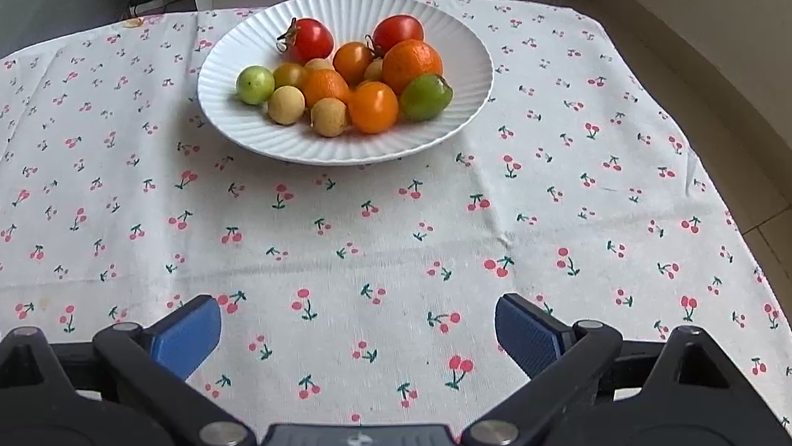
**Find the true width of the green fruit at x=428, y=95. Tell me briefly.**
About 3.4 cm.

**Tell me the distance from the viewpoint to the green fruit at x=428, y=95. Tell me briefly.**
Around 28.1 cm.

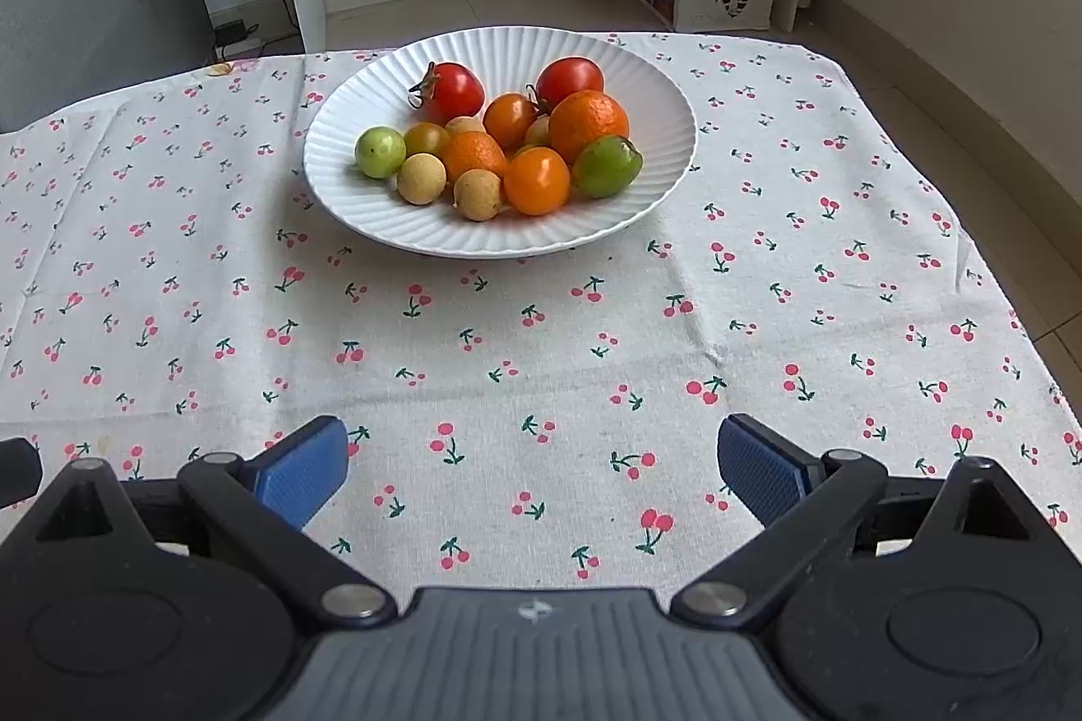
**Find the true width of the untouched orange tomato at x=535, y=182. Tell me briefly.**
About 3.2 cm.

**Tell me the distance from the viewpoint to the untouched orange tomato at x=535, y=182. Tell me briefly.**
Around 28.4 cm.

